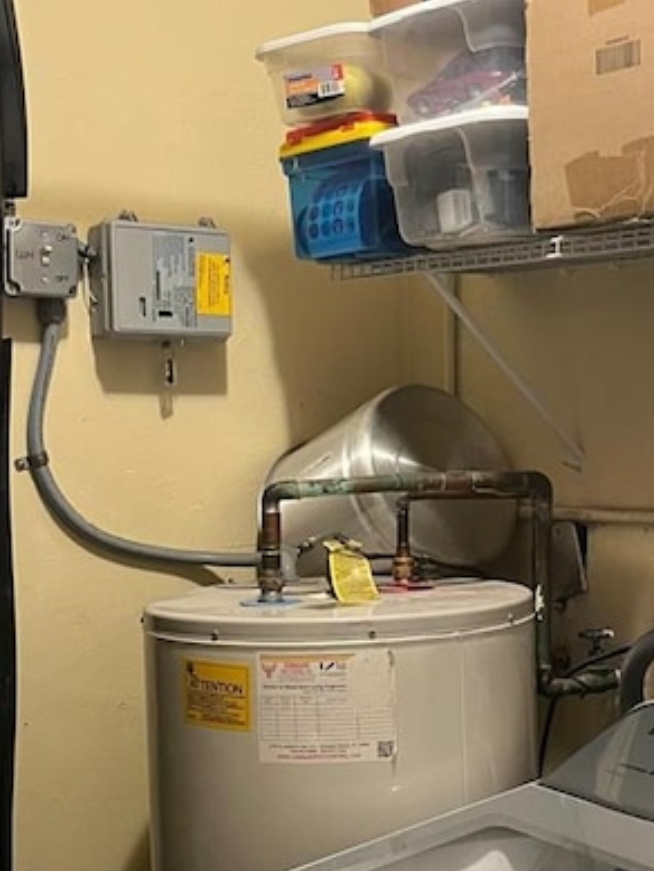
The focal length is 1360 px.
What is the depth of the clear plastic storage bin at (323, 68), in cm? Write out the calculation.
Opposite edges: (268, 79), (382, 59)
Physical size ≈ 16.3 cm
Size in pixels = √((382 − 268)² + (79 − 59)²) = 116 px
Distance from the camera = focal length × physical size ÷ size in pixels = 1360 × 16.3 ÷ 116 = 191.1 cm
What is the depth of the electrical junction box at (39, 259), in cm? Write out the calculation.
Opposite edges: (44, 221), (44, 301)
Physical size ≈ 11.8 cm
Size in pixels = 301 − 221 = 80 px
Distance from the camera = focal length × physical size ÷ size in pixels = 1360 × 11.8 ÷ 80 = 200.6 cm
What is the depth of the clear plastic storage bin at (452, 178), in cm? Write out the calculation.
Opposite edges: (372, 146), (528, 145)
Physical size ≈ 20.0 cm
Size in pixels = √((528 − 372)² + (146 − 145)²) = 156 px
Distance from the camera = focal length × physical size ÷ size in pixels = 1360 × 20.0 ÷ 156 = 174.4 cm
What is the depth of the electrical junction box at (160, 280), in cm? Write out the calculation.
Opposite edges: (87, 280), (233, 280)
Physical size ≈ 22.6 cm
Size in pixels = 233 − 87 = 146 px
Distance from the camera = focal length × physical size ÷ size in pixels = 1360 × 22.6 ÷ 146 = 210.5 cm
